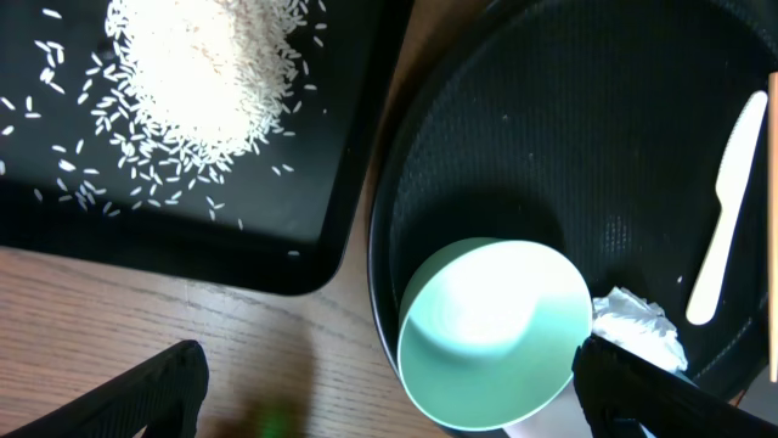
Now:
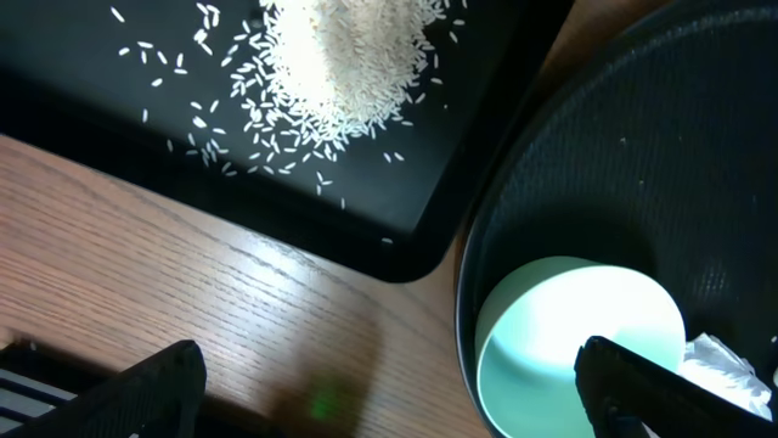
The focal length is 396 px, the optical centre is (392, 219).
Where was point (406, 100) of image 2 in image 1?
[283, 111]
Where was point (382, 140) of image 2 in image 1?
[267, 154]
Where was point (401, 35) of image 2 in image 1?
[262, 47]
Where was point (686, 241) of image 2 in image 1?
[583, 203]
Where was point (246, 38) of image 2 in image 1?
[99, 71]
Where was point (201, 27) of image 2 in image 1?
[45, 66]
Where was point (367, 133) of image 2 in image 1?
[250, 149]
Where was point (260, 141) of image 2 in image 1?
[139, 175]
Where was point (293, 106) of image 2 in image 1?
[166, 134]
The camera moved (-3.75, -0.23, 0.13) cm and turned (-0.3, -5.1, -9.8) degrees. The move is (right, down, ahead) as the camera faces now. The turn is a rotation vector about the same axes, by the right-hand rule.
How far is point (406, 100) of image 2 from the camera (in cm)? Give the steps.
Match in image 1: (283, 111)
Lens distortion: small
Corrected for the turn = (283, 111) rotated by (0.3, 5.1, 9.8) degrees = (339, 97)
Disparity in x = 339 - 406 = -67 px
Pixels from centre = 339 - 392 = -53 px
Depth = (focal length · move right - pixels from centre · move ahead) / disparity = (396 · (-3.75) - (-53) · 0.13) / (-67) = (-1485 - (-6.89)) / (-67) = -1478.11 / (-67) = 22.1 cm
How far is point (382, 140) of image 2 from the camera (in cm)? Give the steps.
Match in image 1: (267, 154)
Lens distortion: small
Corrected for the turn = (267, 154) rotated by (0.3, 5.1, 9.8) degrees = (317, 136)
Disparity in x = 317 - 382 = -65 px
Pixels from centre = 317 - 392 = -75 px
Depth = (focal length · move right - pixels from centre · move ahead) / disparity = (396 · (-3.75) - (-75) · 0.13) / (-65) = (-1485 - (-9.75)) / (-65) = -1475.25 / (-65) = 22.7 cm
